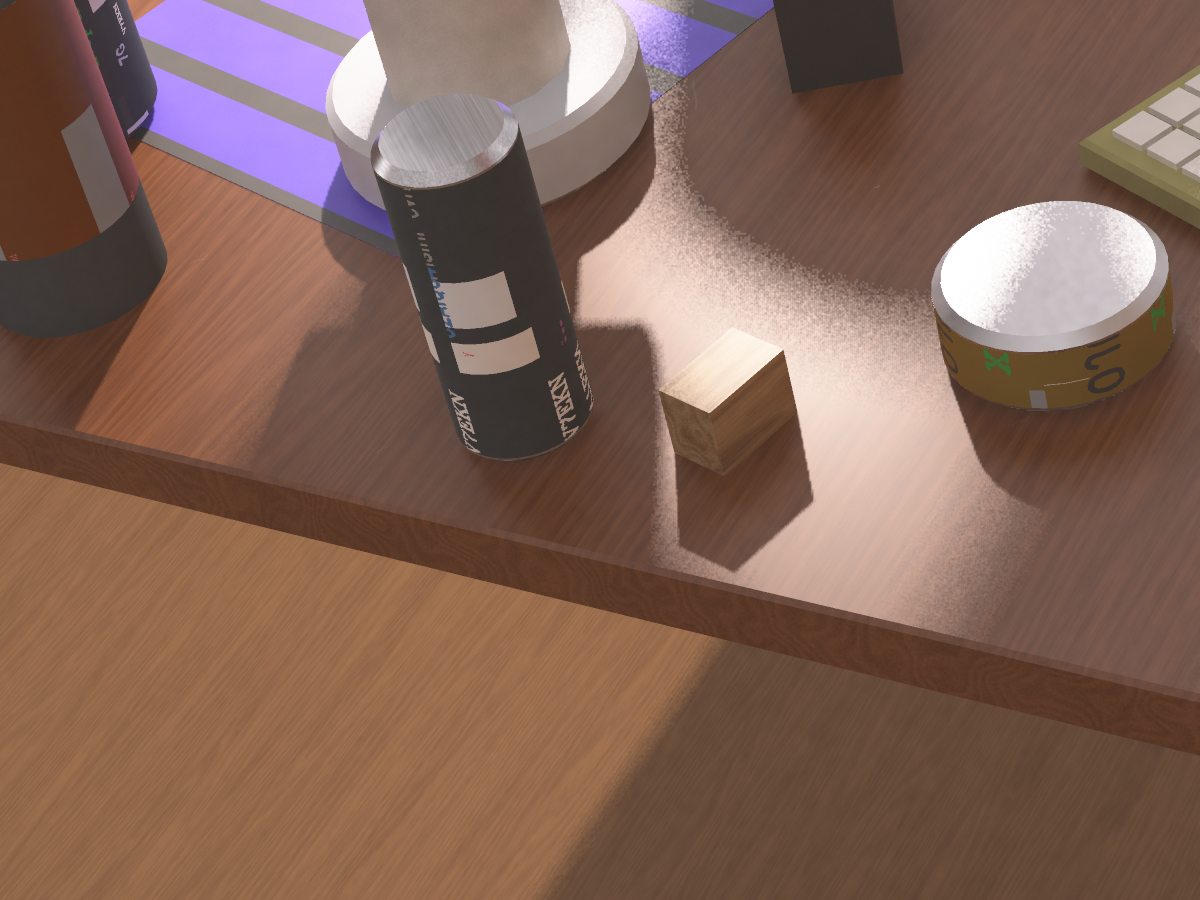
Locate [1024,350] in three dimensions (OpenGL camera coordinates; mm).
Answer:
(148, 35, -1140)

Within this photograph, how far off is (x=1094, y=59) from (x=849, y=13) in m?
0.101

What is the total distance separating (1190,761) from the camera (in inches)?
77.53

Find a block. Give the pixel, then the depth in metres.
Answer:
[728,401], 1.158 metres

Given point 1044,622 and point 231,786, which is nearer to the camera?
point 1044,622

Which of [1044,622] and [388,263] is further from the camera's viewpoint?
[388,263]

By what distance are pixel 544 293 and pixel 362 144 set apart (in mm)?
189

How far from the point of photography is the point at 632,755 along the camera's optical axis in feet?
6.797

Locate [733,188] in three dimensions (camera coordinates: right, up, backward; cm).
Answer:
(5.3, 10.4, -130.2)

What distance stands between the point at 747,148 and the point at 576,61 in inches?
3.10

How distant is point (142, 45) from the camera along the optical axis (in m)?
1.427

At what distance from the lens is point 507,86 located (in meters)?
1.311

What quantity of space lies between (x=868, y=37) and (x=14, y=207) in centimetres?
34.9

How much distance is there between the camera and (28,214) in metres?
1.283

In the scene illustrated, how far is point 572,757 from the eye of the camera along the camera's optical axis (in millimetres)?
2082

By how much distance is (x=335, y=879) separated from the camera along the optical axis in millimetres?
2045

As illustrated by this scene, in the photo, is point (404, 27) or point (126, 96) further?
point (126, 96)

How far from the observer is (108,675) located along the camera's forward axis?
2.235m
